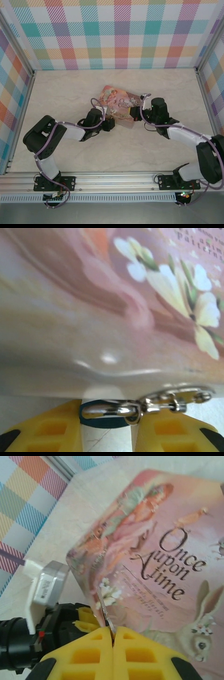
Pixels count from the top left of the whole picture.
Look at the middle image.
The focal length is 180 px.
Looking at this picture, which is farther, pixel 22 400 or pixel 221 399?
pixel 221 399

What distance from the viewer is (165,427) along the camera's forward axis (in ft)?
0.233

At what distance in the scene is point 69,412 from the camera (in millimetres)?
75

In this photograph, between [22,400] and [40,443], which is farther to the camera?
[22,400]

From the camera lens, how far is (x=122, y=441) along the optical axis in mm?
114

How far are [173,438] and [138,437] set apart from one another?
15mm

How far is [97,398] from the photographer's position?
6.4cm

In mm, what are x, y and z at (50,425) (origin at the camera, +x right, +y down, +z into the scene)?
(-24, 33, 70)

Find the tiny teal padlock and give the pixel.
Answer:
(103,420)

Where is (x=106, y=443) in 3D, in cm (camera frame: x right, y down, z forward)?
(-0.3, 6.2, 10.8)

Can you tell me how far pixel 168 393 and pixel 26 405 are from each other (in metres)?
0.073

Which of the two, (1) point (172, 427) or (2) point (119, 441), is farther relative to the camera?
(2) point (119, 441)

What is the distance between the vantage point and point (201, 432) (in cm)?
6.1

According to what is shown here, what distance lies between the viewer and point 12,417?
0.293 feet

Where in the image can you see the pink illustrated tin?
[101, 298]

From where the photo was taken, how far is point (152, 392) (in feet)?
0.205

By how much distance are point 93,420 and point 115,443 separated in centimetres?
4.7

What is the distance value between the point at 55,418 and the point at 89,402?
0.052 ft

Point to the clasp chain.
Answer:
(177, 398)

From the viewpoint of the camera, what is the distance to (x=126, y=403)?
68mm
